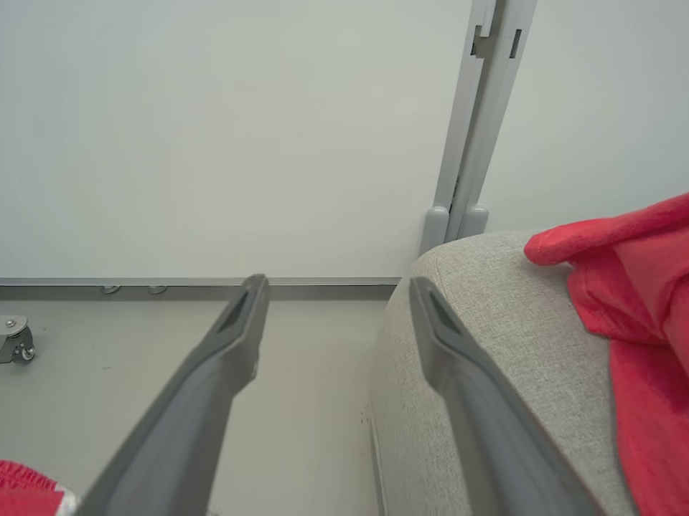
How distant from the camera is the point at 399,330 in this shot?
1.088 feet

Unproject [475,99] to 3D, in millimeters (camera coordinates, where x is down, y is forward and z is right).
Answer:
(-240, 570, 198)

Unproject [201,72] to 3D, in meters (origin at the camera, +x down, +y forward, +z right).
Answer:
(-0.268, 0.525, -0.208)

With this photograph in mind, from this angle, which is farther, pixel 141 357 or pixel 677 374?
pixel 141 357

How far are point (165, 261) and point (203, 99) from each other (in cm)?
31.8

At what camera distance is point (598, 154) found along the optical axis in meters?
0.611

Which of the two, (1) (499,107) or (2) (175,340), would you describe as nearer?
(1) (499,107)

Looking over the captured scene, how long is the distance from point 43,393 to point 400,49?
2.577ft

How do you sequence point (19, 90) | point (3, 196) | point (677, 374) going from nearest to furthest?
point (677, 374)
point (19, 90)
point (3, 196)

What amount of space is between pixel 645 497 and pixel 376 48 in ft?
1.816

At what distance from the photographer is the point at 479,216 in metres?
0.641

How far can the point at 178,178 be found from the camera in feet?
1.977

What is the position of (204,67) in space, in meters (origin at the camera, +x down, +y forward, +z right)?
(-0.273, 0.521, -0.201)

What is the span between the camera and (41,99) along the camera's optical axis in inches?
20.69

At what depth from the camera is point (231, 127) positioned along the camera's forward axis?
0.565m

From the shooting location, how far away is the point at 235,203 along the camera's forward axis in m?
0.629

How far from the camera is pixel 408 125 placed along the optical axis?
22.71 inches

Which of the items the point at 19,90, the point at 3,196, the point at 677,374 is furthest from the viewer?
the point at 3,196

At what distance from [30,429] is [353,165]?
0.660m

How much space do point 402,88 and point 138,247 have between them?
0.545 meters

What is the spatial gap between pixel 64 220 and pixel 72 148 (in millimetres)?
146

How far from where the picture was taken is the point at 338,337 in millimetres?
665

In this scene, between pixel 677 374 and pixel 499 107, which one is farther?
pixel 499 107
